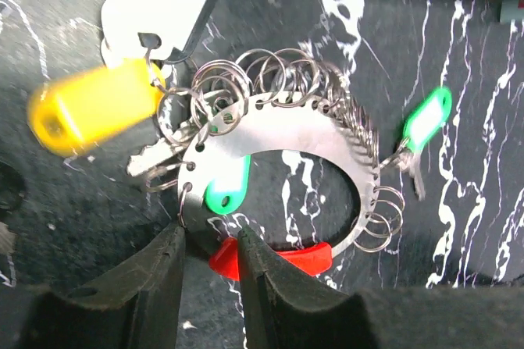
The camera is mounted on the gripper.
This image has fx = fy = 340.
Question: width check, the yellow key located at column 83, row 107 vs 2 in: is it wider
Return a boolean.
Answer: False

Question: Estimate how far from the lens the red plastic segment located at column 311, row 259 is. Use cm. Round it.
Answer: 18 cm

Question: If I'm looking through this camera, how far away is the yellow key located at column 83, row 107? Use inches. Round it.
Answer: 4 in

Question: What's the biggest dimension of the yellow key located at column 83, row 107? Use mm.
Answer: 45 mm

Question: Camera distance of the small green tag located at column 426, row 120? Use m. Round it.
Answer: 0.20 m

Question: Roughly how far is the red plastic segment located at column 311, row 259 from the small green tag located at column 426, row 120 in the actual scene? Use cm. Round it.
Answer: 11 cm

